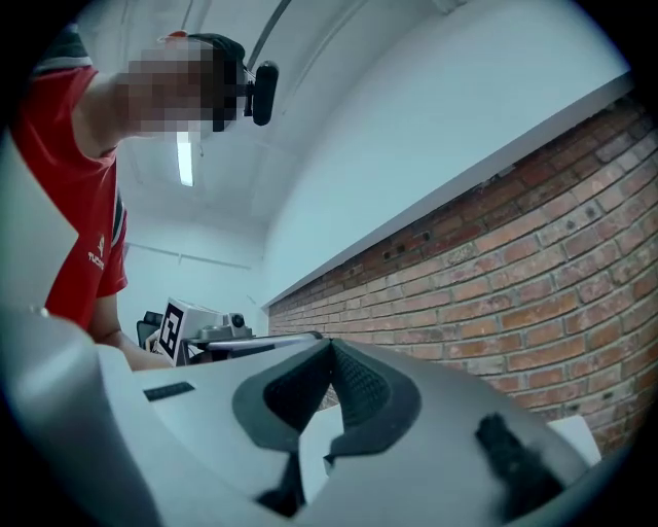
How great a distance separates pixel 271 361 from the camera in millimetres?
70

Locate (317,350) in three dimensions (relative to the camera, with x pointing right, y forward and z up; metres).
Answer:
(-0.008, 0.095, -0.058)

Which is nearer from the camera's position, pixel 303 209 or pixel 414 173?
pixel 414 173

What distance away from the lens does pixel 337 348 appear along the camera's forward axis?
0.10m

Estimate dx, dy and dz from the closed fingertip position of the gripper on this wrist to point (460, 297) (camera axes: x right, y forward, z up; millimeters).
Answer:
(417, 296, -57)

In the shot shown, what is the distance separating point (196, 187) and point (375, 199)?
3175 millimetres

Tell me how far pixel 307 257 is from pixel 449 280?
2.788ft

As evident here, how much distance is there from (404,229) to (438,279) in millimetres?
261

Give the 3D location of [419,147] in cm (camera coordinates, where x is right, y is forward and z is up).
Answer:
(33.1, 44.9, 42.5)

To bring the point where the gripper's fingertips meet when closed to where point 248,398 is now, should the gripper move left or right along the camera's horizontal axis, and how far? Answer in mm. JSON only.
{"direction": "left", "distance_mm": 21}

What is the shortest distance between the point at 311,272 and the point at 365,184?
2.006 ft

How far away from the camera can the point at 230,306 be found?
2.26 metres

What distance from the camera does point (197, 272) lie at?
213.3 centimetres

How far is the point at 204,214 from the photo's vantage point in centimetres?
245.7

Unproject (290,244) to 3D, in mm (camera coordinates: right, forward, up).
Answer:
(-387, 1490, 181)

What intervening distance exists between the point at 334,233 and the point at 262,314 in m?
2.18

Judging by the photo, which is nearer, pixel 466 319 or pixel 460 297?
pixel 466 319

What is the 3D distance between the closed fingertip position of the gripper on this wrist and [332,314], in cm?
91.4

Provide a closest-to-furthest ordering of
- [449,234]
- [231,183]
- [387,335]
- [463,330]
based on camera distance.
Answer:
[463,330], [449,234], [387,335], [231,183]

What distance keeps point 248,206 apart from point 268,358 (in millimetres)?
3291

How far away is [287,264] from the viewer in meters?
1.46

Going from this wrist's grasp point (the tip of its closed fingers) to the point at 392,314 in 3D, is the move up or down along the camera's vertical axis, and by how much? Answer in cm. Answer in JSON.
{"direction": "down", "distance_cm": 16.3}

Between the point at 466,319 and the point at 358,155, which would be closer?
the point at 466,319

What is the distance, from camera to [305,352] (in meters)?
0.09

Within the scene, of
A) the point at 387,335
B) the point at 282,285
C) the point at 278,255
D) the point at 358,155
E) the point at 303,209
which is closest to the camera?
the point at 387,335

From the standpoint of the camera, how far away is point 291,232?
5.075 feet

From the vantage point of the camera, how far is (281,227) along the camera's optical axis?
6.572ft
